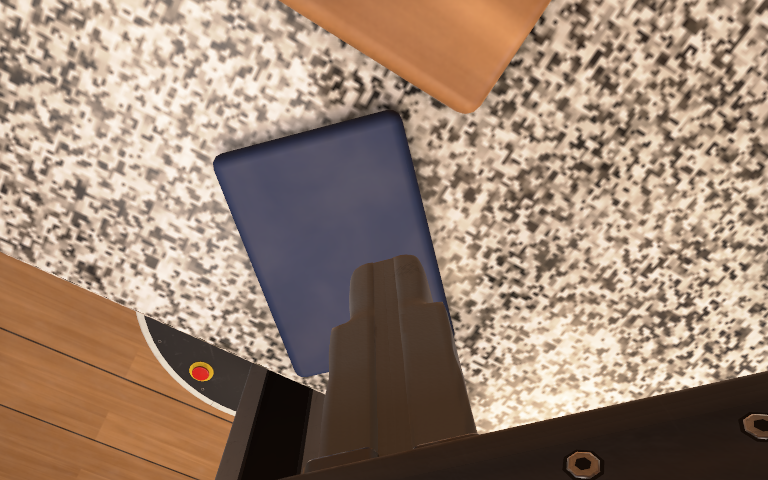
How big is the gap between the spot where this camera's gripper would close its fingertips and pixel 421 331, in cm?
4.3

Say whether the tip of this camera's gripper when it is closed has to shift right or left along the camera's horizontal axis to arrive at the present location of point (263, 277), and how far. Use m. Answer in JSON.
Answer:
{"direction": "left", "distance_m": 0.062}

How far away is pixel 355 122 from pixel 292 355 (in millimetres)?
129

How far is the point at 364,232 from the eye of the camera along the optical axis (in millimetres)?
271

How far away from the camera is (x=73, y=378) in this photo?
4.792 feet

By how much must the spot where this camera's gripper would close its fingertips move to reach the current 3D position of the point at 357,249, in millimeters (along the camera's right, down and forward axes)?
(-15, -10, 111)

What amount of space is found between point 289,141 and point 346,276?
72 mm

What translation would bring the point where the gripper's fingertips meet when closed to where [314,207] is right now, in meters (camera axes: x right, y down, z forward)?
(-0.035, -0.029, 0.101)

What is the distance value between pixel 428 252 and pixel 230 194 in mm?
98

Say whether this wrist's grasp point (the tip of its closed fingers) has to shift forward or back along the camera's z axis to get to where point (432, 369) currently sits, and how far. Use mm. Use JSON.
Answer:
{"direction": "back", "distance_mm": 55}

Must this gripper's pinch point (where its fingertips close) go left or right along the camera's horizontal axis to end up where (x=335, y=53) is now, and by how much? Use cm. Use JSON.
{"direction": "left", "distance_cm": 2.4}

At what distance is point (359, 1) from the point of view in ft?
0.731

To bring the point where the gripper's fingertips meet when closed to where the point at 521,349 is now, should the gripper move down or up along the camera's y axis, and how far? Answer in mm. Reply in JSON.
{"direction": "down", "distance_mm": 47}

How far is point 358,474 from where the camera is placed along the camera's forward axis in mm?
74

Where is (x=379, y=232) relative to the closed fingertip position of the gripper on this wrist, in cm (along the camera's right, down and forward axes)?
(-0.5, -1.8, 10.7)

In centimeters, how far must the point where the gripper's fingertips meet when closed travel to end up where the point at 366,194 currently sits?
10.5

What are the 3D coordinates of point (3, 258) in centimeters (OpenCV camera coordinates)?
(-88.3, 4.3, 131.4)

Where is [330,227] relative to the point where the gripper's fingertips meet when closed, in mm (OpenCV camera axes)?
(-28, -20, 105)

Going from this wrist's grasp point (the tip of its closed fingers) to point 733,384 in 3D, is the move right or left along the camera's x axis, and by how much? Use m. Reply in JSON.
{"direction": "right", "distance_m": 0.042}

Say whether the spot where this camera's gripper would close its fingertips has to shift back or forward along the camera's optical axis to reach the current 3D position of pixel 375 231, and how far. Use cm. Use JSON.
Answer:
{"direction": "forward", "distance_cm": 10.7}
